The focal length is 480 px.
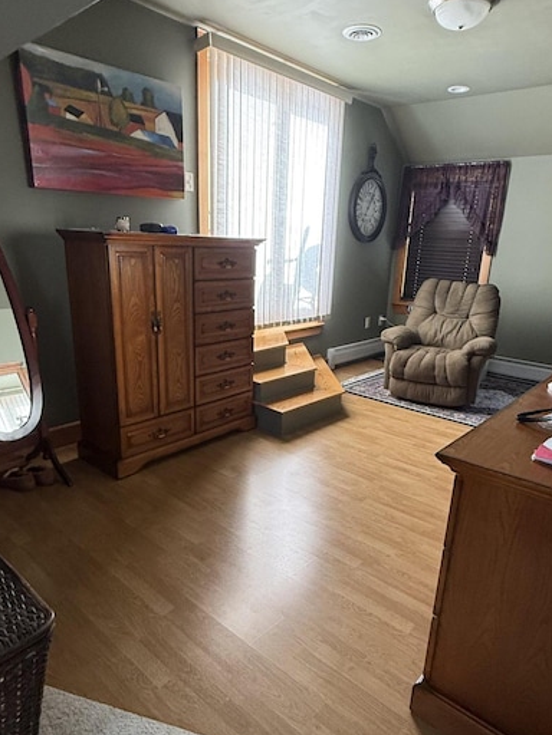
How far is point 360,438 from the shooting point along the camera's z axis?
10.5ft

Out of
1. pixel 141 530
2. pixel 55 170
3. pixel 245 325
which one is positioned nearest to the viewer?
pixel 141 530

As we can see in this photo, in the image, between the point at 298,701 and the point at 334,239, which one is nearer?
the point at 298,701

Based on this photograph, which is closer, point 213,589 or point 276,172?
point 213,589

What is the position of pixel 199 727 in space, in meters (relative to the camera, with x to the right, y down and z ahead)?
(-0.21, 0.99, 1.25)

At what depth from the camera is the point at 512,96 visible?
13.5 ft

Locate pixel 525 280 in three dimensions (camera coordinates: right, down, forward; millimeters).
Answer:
(2489, -839, 4783)

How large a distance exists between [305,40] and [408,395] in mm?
2631

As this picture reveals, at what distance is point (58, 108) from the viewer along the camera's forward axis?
100 inches

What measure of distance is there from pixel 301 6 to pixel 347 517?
2.78 meters

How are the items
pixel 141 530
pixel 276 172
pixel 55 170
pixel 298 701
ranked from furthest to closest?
pixel 276 172, pixel 55 170, pixel 141 530, pixel 298 701

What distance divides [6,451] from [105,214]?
1.44 metres

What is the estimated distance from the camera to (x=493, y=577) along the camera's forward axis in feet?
3.64

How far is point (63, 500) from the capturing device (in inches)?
91.8

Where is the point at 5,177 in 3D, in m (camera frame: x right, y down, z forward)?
(-1.34, -0.93, 2.47)

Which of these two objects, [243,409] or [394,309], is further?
[394,309]

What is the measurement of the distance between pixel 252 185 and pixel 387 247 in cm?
231

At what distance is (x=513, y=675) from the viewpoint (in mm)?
1108

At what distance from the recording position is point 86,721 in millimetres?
1257

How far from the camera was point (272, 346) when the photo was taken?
363 cm

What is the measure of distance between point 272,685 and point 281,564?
1.82ft

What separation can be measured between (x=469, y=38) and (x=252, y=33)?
1.36 m

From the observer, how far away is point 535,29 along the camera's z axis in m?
2.92
